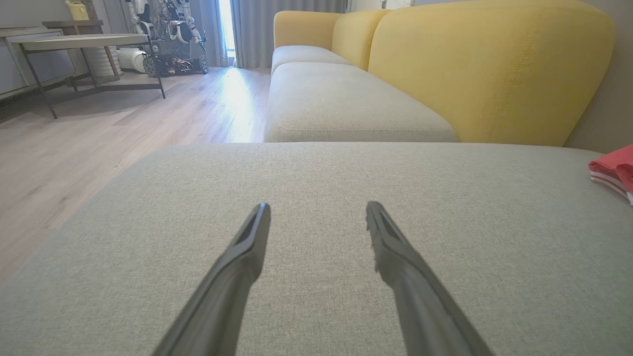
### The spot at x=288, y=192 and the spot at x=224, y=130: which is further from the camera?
spot at x=224, y=130

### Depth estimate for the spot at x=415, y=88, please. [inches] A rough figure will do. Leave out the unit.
40

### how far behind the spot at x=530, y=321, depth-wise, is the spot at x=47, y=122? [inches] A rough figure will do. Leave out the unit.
51

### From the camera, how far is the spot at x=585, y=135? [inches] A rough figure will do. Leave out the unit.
27

